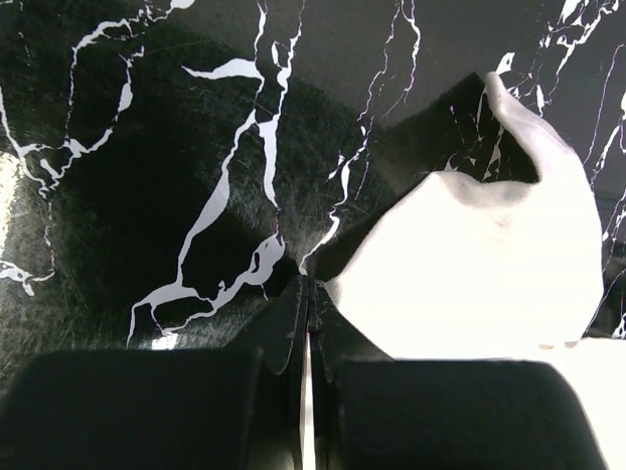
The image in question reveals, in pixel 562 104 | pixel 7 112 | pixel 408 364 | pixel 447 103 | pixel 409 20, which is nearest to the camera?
pixel 408 364

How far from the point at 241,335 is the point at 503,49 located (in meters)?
0.163

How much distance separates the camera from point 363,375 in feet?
0.109

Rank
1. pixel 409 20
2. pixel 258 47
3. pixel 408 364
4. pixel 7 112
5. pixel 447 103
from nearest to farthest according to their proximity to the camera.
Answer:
pixel 408 364
pixel 7 112
pixel 258 47
pixel 409 20
pixel 447 103

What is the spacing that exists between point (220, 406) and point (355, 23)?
0.436 ft

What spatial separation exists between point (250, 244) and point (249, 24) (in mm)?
69

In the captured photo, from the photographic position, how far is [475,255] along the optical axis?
184 mm

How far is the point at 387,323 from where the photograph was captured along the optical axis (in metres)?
0.179

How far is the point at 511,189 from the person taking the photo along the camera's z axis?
6.70 inches

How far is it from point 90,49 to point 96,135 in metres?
0.021

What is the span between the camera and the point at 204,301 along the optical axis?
137 mm

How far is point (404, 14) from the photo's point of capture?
139 mm

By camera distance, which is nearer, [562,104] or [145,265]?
[145,265]

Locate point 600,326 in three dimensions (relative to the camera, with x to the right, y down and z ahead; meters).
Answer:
(0.231, 0.074, 0.310)

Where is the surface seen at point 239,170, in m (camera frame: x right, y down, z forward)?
(-0.024, -0.021, 0.128)

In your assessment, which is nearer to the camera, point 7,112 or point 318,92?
point 7,112

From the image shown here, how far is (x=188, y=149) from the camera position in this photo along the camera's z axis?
11.9cm

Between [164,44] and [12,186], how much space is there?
5.5 cm

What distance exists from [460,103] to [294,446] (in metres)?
0.148

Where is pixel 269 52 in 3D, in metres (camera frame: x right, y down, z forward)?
(-0.014, -0.056, 0.121)

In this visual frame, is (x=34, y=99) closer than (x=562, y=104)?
Yes

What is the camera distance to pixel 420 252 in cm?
17.4

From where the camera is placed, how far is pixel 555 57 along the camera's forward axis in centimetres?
18.5
